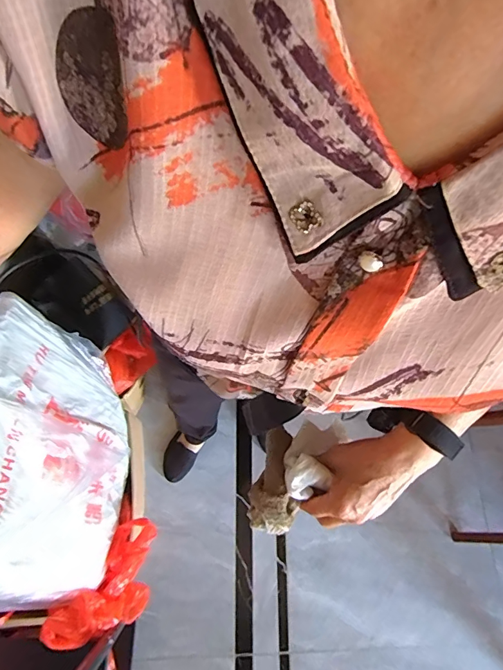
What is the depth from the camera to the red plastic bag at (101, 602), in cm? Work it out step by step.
Edge pixels: (153, 524), (51, 650)
Physical span across the view: about 30.8 cm
Apparent span = sqrt((153 - 51)^2 + (650 - 524)^2) = 162 px
Focal length: about 420 px
Distance = focal length * physical span / apparent span = 420 * 30.8 / 162 = 79.9 cm
